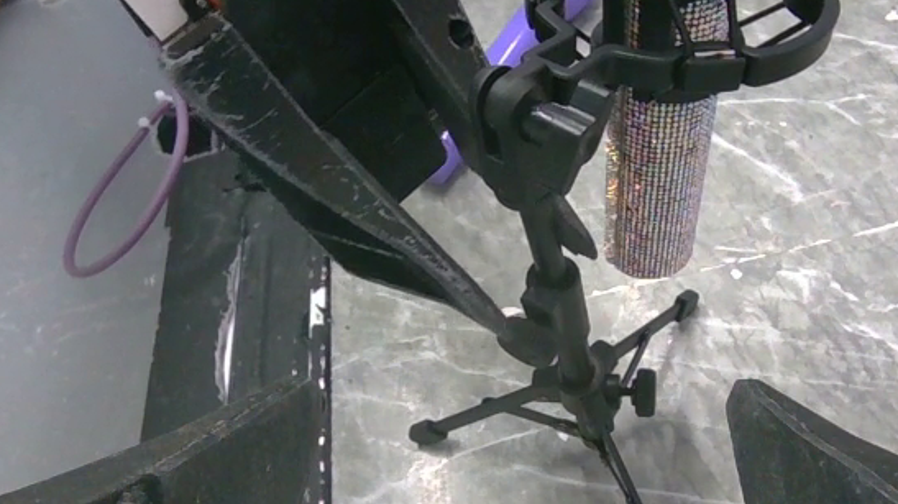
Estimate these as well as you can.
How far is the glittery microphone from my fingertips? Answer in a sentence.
Distance from the claw tips to the glittery microphone is estimated at 13.3 centimetres.

